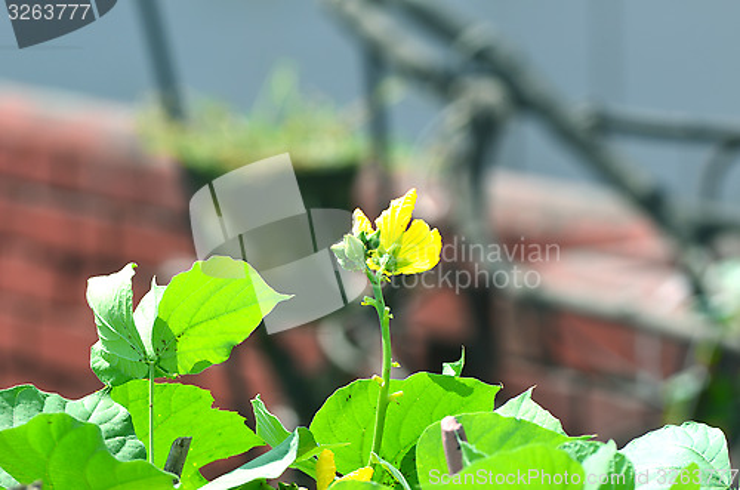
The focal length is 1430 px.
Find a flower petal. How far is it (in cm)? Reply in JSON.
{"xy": [395, 219], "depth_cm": 76.3}
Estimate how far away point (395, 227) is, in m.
0.764
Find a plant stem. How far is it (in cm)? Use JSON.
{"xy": [387, 361], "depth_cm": 75.2}
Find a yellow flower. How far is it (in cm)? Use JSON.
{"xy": [401, 239], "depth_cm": 76.7}
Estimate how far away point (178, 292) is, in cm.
79.8
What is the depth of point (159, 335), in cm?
80.6
